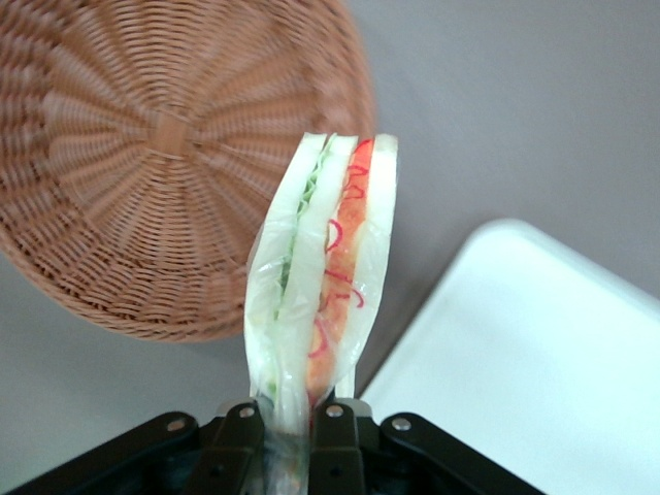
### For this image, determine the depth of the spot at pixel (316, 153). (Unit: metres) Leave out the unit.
0.177

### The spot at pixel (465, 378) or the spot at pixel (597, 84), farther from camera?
spot at pixel (465, 378)

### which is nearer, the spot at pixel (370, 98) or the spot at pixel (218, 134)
spot at pixel (370, 98)

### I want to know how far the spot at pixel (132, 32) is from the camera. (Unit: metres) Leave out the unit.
0.284

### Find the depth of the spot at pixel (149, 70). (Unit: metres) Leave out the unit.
0.288

